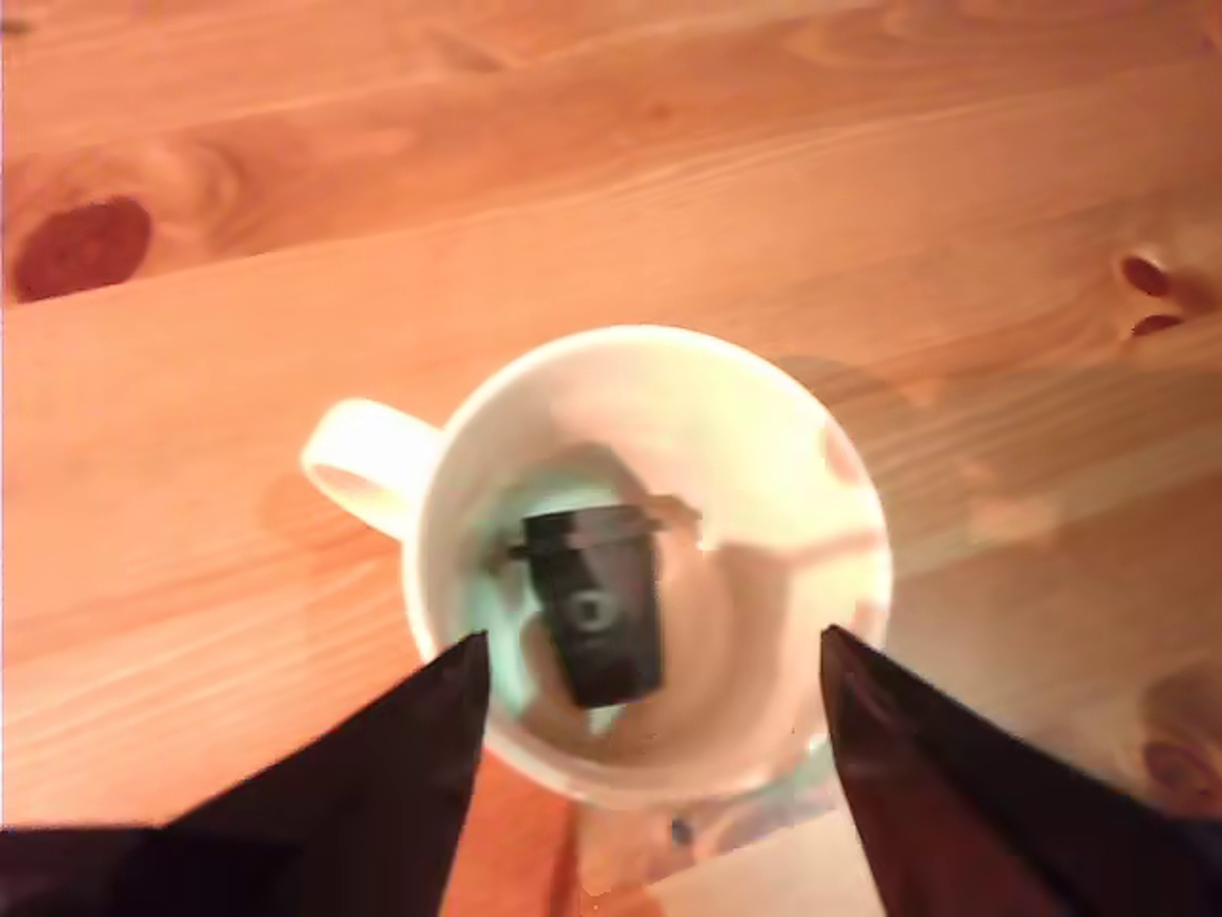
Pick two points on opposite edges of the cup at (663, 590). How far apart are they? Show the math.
Physical size: about 8.2 cm
Edge pixels: (515, 359), (782, 776)
Size in the image = sqrt((782 - 515)^2 + (776 - 359)^2) = 495 px
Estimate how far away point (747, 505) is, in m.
0.18
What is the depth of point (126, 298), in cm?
23.1
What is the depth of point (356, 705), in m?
0.21
